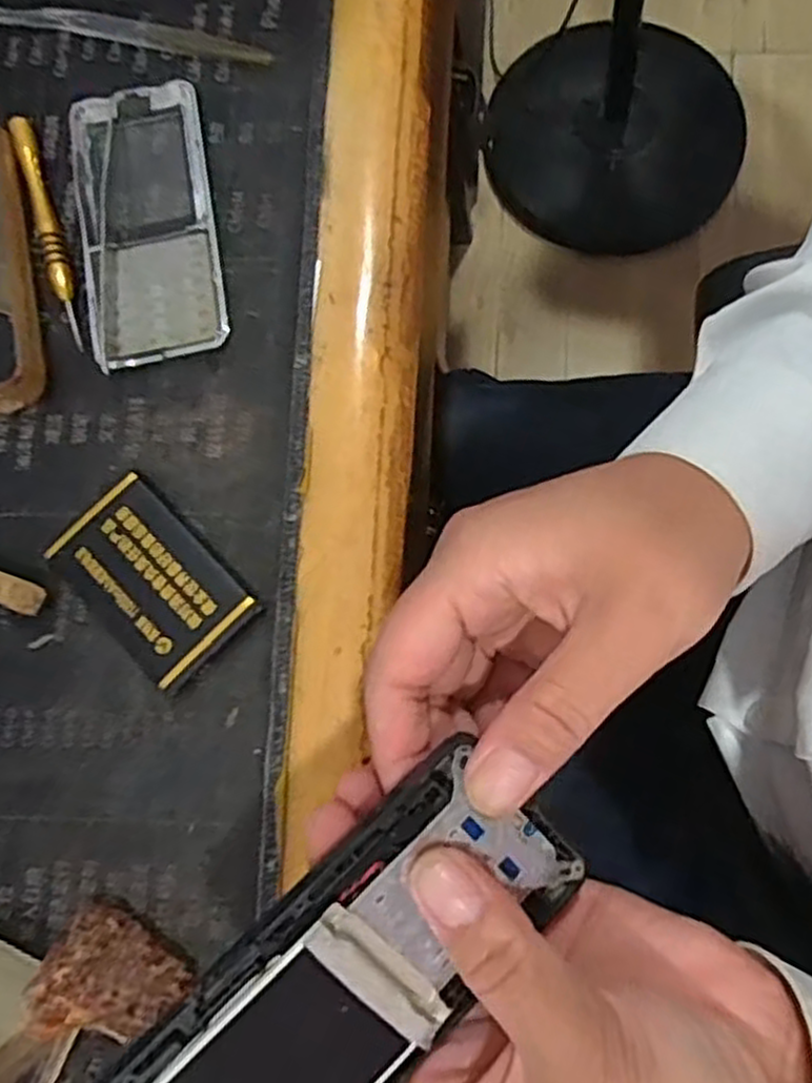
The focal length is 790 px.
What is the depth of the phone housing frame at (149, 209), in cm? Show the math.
Edges: (129, 89), (166, 361)
Physical span ≈ 11.8 cm
Span in pixels = √((166 − 129)² + (361 − 89)²) = 275 px
Depth = focal length × physical span / span in pixels = 790 × 11.8 / 275 = 33.9 cm
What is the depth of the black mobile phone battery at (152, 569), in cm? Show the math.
Edges: (88, 509), (216, 653)
Physical span ≈ 7.5 cm
Span in pixels = √((216 − 88)² + (653 − 509)²) = 193 px
Depth = focal length × physical span / span in pixels = 790 × 7.5 / 193 = 30.7 cm
